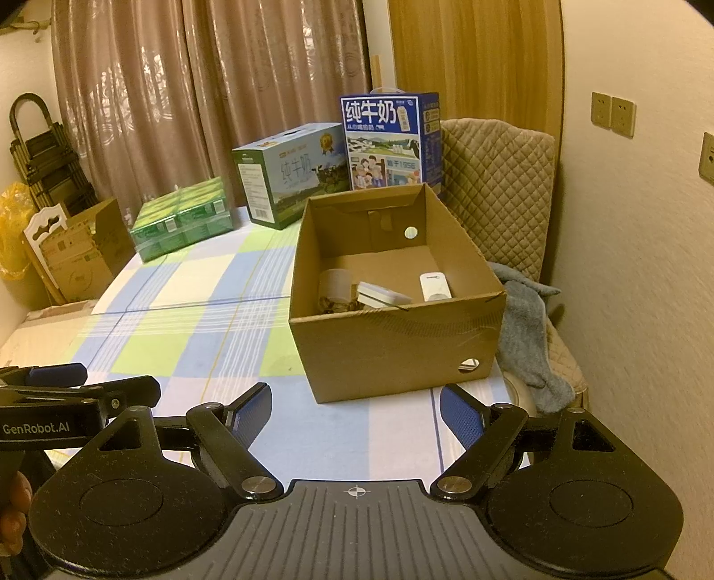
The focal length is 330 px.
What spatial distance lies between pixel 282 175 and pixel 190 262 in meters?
0.29

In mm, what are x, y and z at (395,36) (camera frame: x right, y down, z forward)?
(96, -675, 619)

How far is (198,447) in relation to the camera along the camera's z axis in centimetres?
7.6

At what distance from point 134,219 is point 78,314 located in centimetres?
85.2

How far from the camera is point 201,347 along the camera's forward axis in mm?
485

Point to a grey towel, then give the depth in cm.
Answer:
(527,330), 77.9 cm

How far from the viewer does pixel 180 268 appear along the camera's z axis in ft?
2.27

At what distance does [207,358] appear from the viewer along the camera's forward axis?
46.3 cm

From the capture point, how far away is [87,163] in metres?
1.45

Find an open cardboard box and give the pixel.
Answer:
(393, 338)

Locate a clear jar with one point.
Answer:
(335, 285)

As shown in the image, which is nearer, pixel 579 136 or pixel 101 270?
pixel 579 136

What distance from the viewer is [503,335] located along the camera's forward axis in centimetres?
77.2

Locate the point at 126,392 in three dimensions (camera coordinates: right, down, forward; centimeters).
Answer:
(-12.2, 4.4, 14.2)

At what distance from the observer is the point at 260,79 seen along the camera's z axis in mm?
1325

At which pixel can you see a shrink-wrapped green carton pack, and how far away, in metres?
[183, 222], 0.725 metres

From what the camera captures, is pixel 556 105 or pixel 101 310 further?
pixel 556 105

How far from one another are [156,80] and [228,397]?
178.3cm

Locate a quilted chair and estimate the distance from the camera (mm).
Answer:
(499,188), 814 mm

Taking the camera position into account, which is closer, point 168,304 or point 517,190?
point 168,304

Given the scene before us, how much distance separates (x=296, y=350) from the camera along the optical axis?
0.46m

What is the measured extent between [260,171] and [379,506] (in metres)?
0.75

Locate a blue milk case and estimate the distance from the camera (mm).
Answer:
(390, 140), 695 mm
